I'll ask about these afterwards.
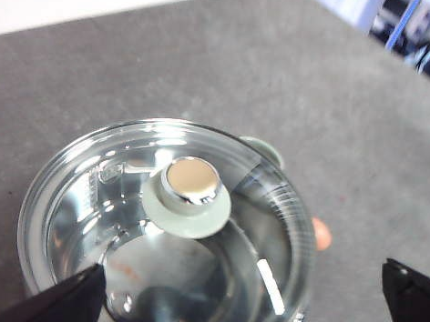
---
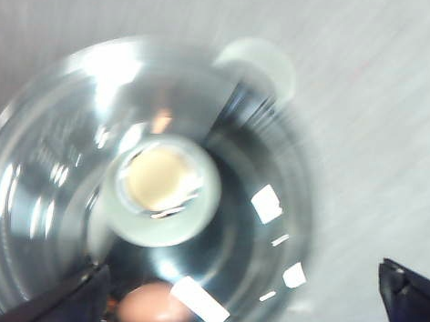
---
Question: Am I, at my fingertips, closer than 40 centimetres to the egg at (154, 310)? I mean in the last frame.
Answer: Yep.

